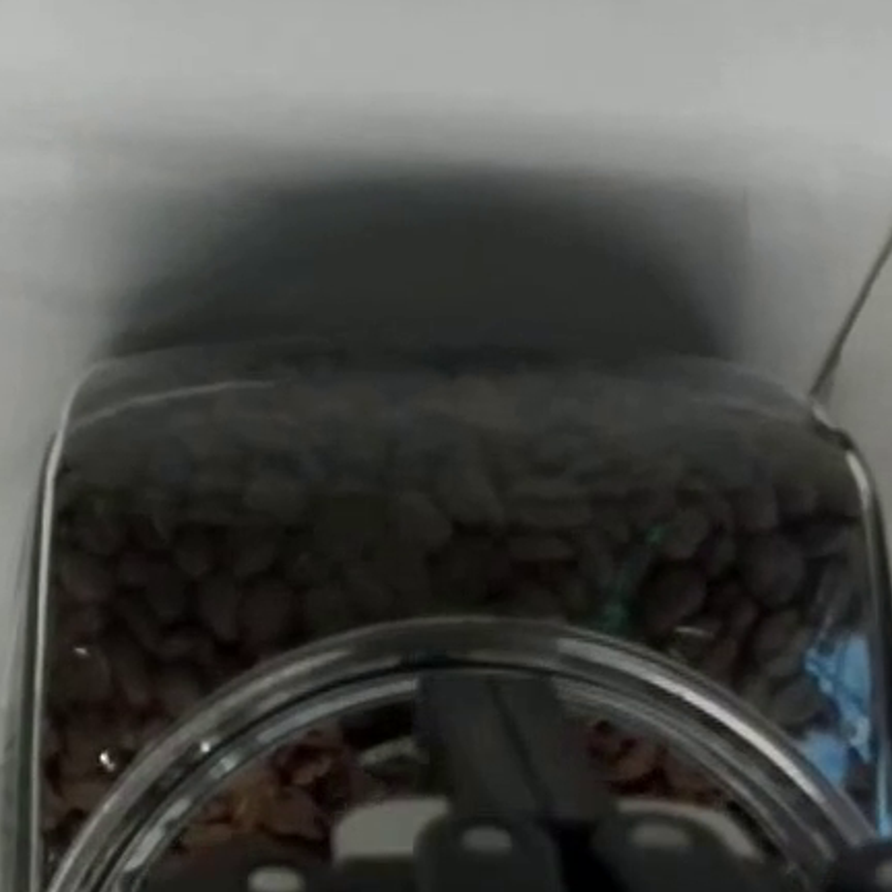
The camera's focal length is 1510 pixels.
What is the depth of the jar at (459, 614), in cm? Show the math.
True size ≈ 12.7 cm
Edges: (23, 656), (882, 574)
Size in the image = sqrt((882 - 23)^2 + (656 - 574)^2) = 863 px
Depth = focal length * true size / size in the image = 1510 * 12.7 / 863 = 22.2 cm
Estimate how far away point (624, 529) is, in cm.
21.7
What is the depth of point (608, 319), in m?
0.289
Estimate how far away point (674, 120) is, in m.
0.255
